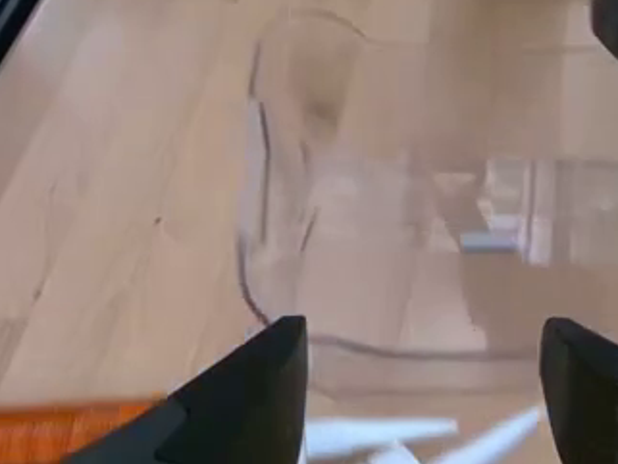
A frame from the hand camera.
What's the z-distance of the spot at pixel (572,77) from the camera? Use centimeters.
~42.0 cm.
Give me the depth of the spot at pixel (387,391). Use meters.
~0.318 m.
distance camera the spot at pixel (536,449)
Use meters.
~0.299 m.
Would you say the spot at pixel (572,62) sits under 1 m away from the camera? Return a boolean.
True
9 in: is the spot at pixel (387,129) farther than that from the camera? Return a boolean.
True
